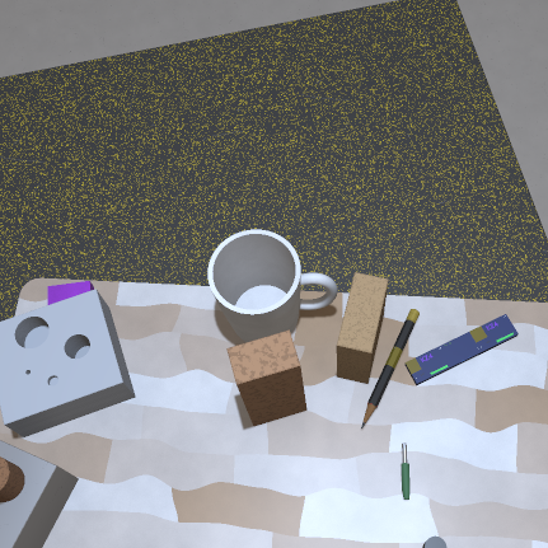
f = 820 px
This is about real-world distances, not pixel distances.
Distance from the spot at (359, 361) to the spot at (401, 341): 7.4 cm
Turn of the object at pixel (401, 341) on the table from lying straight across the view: 63°
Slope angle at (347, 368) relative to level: 90°
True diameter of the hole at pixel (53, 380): 0.9 cm
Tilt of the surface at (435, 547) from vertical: 89°
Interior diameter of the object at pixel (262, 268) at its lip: 6.9 cm
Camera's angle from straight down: 24°
